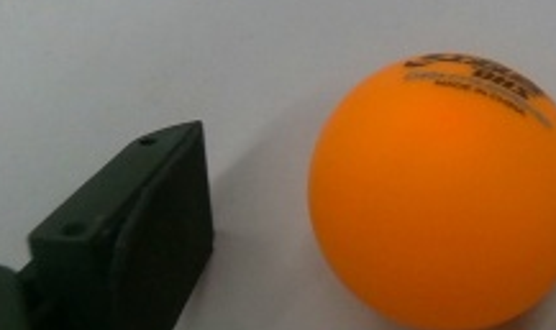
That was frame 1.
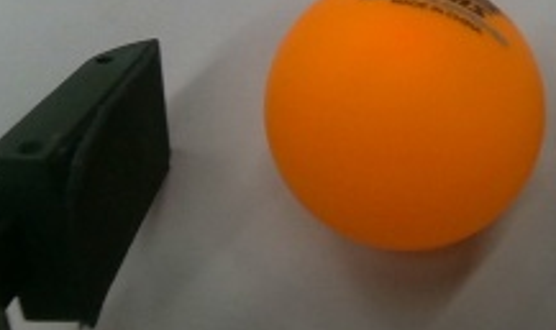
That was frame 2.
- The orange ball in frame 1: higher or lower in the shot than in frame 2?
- Lower.
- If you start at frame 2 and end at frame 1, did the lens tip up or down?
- Up.
